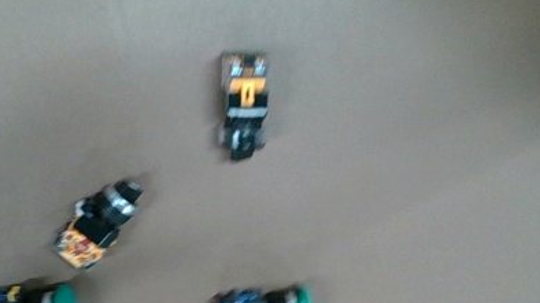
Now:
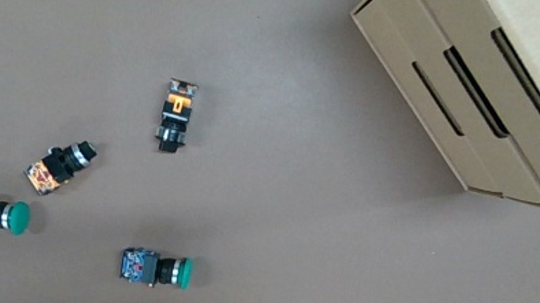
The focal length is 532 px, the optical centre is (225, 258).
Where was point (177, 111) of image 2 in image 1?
[248, 104]
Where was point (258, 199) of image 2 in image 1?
[375, 182]
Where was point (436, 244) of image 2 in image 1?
out of view
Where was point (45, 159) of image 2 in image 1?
[77, 224]
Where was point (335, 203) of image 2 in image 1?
[478, 156]
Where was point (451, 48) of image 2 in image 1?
out of view
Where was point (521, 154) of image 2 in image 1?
out of view
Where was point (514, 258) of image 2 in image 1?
out of view
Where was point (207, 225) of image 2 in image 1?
[314, 235]
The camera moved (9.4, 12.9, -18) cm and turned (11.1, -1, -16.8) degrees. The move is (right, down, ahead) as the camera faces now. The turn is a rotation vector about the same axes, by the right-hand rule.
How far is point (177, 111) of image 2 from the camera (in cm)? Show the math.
Match in image 1: (248, 104)
Lens distortion: small
Corrected for the turn = (248, 104) rotated by (-11.1, 1, 16.8) degrees = (284, 223)
Shift in y = 223 - 111 = 112 px
Pixels from centre = 223 - 258 = -35 px
Depth = (focal length × move down - pixels from centre × move ahead) / shift = (532 × 12.9 - (-35) × (-18)) / 112 = (6862.8 - 630) / 112 = 6232.8 / 112 = 55.6 cm
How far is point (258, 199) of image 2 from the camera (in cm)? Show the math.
Match in image 1: (375, 182)
Lens distortion: small
Corrected for the turn = (375, 182) rotated by (-11.1, 1, 16.8) degrees = (385, 332)
Shift in y = 332 - 199 = 133 px
Pixels from centre = 332 - 258 = 74 px
Depth = (focal length × move down - pixels from centre × move ahead) / shift = (532 × 12.9 - 74 × (-18)) / 133 = (6862.8 - (-1332)) / 133 = 8194.8 / 133 = 61.6 cm
